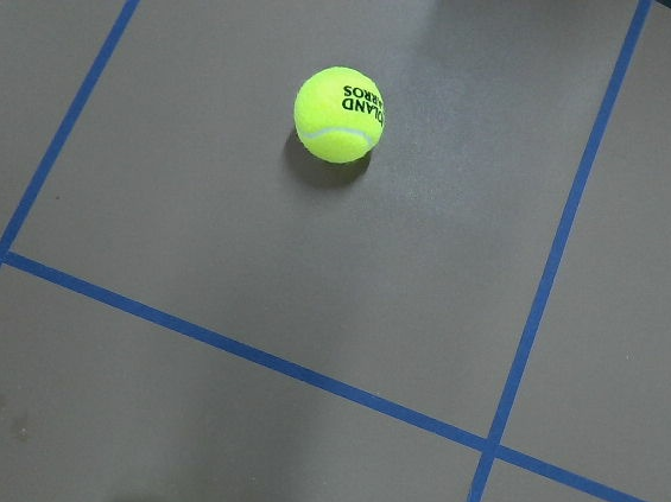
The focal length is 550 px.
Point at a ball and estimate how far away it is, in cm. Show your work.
Pixel: (339, 112)
Endpoints: (339, 67), (339, 163)
Apparent size = 163 - 67 = 96 px
Physical size ≈ 6.7 cm
Depth = focal length · physical size / apparent size = 550 · 6.7 / 96 = 38.4 cm
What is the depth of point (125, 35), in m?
0.453
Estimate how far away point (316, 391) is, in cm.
41.2
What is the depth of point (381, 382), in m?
0.415
